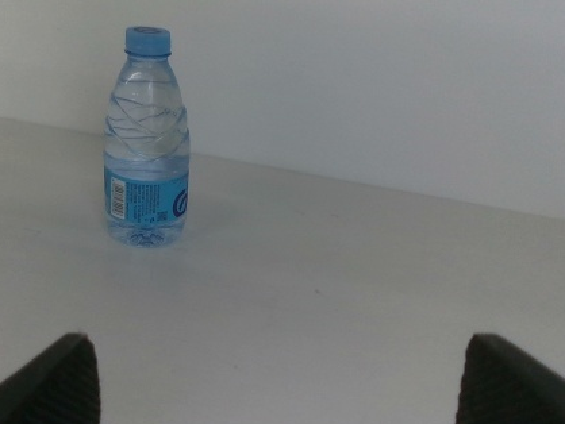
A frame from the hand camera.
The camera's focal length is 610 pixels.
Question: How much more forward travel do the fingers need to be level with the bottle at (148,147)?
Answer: ~329 mm

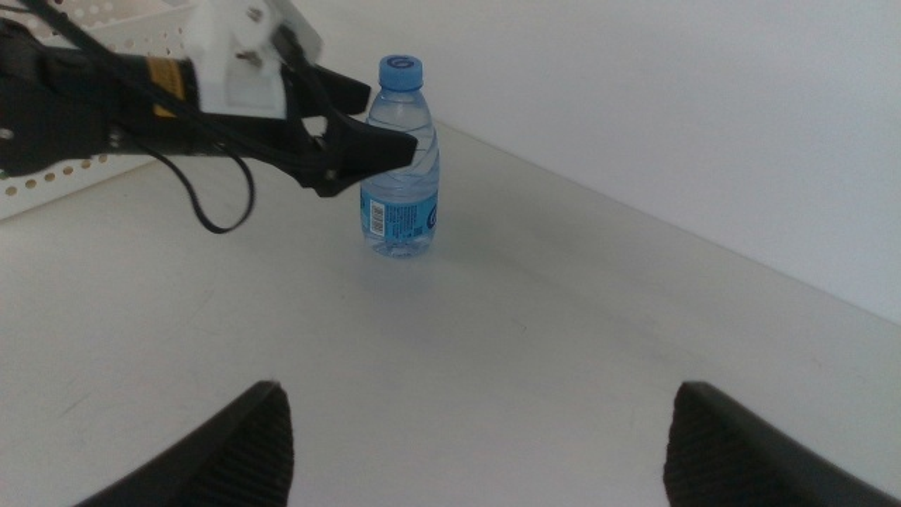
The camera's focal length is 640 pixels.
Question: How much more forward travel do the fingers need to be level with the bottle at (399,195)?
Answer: ~379 mm

